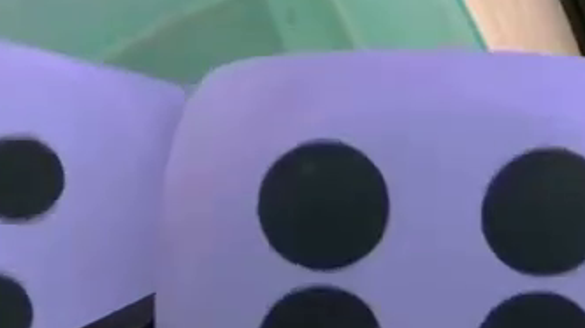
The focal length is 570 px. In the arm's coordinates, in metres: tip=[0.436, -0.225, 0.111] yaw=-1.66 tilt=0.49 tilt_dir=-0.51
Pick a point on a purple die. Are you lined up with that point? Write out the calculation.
Purple die: at (433, 300)
Where the gripper would land: (412, 303)
Error right in the image ≈ -0.008 m (as if seen from straight overhead; perspective puts the point's pixel right of the landing spot)
Error up in the image ≈ 0.003 m
Image right, in the arm's axes = (cos(yaw), sin(yaw)) = (cos(-1.66), sin(-1.66)) = (-0.089, -0.996)
Image up, in the arm's axes = (-sin(yaw), cos(yaw)) = (0.996, -0.089)
Move = error right · image right + error up · image up = -0.008 · (-0.089, -0.996) + 0.003 · (0.996, -0.089) = (0.004, 0.008) m
Target = tip + move = (0.436, -0.225) + (0.004, 0.008) = (0.440, -0.217) m
Distance to move = √(0.004² + 0.008²) = 0.009 m
Lined up (within 0.02 m)? 0.009 < 0.02, so yes
